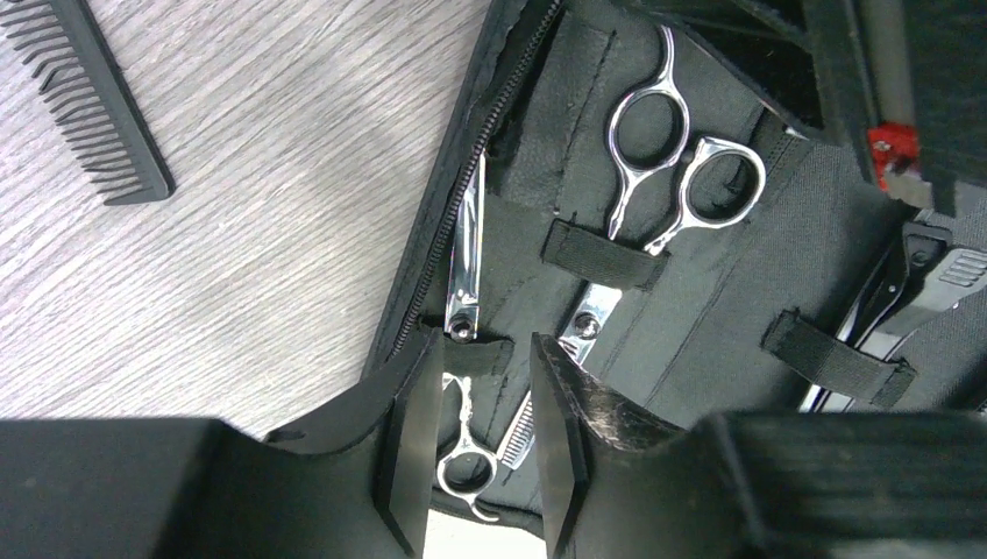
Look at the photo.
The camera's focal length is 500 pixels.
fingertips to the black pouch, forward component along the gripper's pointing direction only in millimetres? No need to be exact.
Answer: 61
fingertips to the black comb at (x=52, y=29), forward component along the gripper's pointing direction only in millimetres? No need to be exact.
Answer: 62
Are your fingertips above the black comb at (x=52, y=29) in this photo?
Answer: no
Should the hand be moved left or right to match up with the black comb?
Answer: left
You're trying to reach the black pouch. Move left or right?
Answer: right
